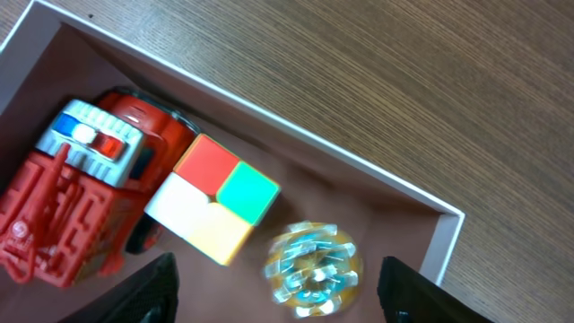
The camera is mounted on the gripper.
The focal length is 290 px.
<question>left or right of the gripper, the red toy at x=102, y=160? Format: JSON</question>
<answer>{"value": "left"}</answer>
